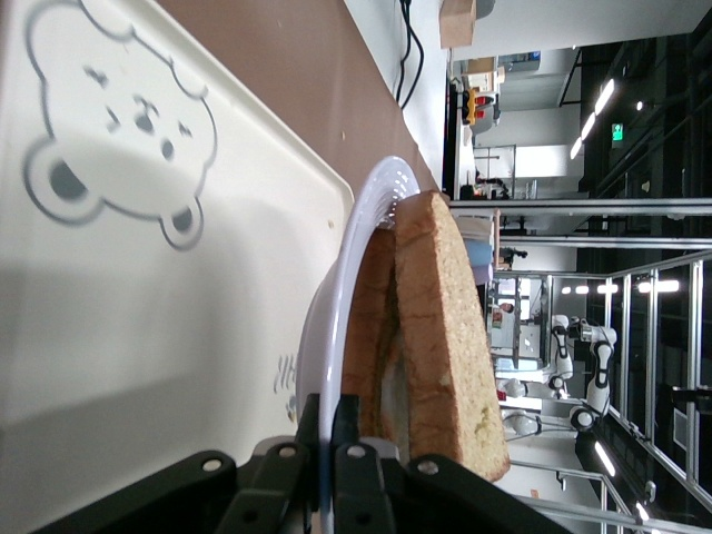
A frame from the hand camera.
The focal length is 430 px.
sensor-to-point at (72, 172) distance = 17.8 cm
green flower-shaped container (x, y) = Not in frame
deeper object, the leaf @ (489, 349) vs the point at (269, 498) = Not visible
farther from viewpoint the plate @ (367, 221) vs the point at (200, 127) = The point at (200, 127)
